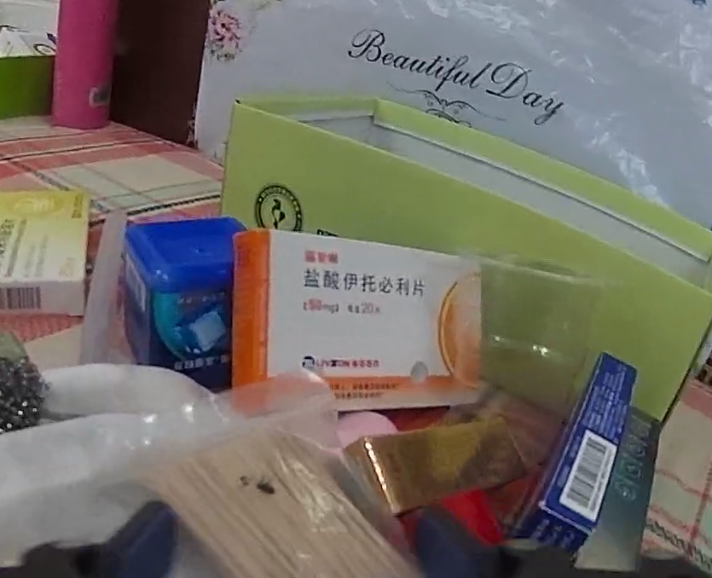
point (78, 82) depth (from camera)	58.7 centimetres
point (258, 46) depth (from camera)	52.3 centimetres
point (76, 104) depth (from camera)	59.5 centimetres
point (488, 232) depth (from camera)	28.7 centimetres
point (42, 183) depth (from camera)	42.3 centimetres
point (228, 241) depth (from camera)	25.7 centimetres
